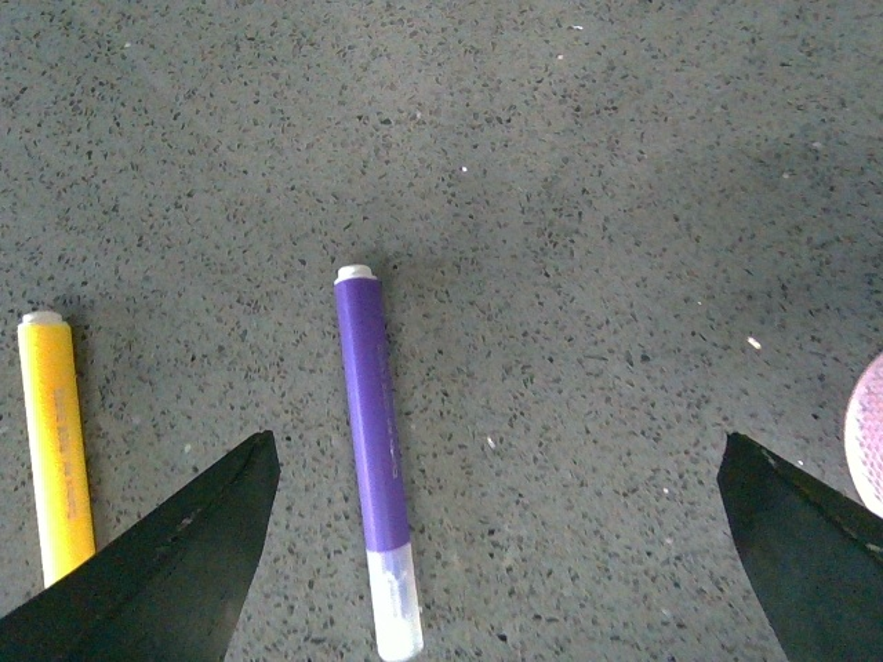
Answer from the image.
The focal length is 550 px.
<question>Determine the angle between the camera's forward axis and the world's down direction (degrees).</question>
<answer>8</answer>
